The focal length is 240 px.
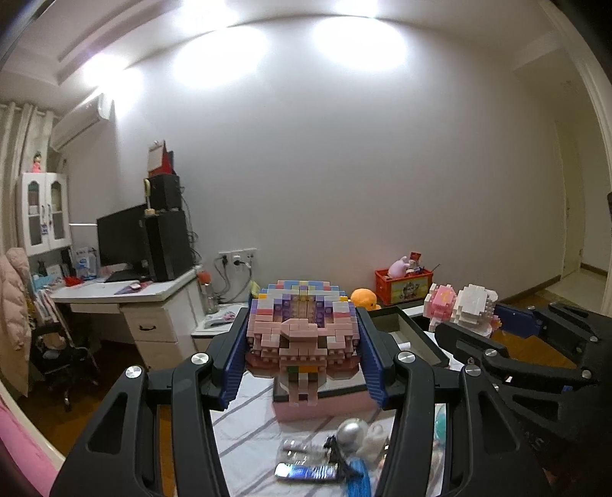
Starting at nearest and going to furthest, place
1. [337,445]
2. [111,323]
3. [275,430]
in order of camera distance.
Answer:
[337,445] → [275,430] → [111,323]

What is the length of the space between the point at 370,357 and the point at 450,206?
1702 millimetres

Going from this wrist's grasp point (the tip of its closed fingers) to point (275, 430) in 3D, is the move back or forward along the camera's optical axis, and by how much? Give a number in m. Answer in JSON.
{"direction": "forward", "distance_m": 0.136}

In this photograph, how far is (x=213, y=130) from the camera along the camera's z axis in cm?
128.4

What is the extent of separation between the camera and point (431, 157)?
4.369 feet

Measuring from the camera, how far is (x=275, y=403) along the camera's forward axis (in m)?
0.280

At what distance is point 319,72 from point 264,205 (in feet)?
3.231

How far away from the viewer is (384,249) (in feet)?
4.705

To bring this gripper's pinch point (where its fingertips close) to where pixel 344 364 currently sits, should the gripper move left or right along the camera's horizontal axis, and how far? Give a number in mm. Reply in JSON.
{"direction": "right", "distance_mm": 18}

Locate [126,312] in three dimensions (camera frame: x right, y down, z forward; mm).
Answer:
(-866, 306, 911)

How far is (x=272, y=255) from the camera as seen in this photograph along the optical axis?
4.687 ft

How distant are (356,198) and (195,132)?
3.684 ft

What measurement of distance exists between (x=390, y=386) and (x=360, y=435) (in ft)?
0.778

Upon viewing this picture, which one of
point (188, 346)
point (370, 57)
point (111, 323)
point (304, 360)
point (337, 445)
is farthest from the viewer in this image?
point (111, 323)

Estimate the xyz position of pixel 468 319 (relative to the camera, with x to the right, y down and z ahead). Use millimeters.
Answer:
(99, 40, 108)

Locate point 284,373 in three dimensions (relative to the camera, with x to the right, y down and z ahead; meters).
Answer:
(-0.006, 0.048, 0.083)

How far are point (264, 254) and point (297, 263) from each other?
21.4cm

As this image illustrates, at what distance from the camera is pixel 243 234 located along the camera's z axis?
1.403m

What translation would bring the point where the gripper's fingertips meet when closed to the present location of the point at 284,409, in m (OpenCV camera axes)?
(-0.023, 0.192, 0.152)

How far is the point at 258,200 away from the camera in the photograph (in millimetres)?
1368

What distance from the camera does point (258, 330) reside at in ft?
0.299

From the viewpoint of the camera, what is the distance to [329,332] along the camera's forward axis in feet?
0.303

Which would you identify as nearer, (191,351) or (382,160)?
(191,351)

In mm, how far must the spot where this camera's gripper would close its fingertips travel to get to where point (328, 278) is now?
1345

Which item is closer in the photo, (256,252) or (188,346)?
(188,346)

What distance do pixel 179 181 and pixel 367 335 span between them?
1563 millimetres
